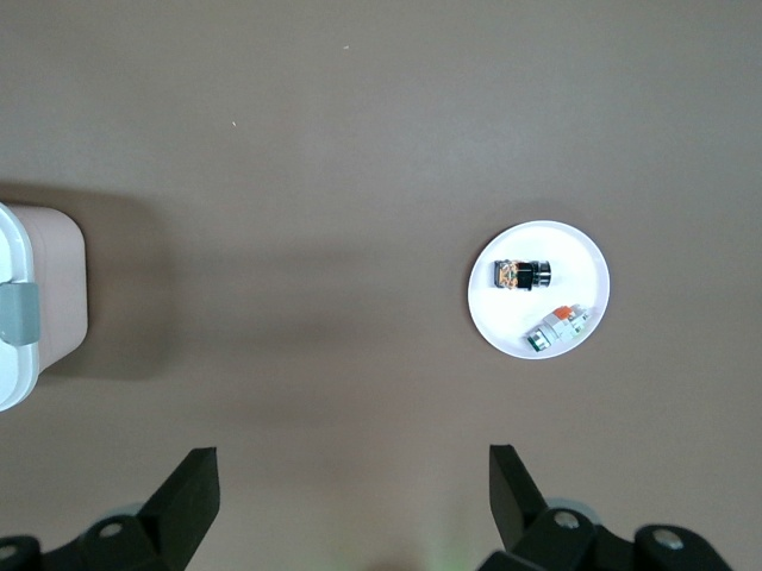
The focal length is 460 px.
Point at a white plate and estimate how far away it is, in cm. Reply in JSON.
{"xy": [504, 314], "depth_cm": 61.8}
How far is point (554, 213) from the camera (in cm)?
59.5
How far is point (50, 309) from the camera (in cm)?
52.0
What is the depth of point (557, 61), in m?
0.557
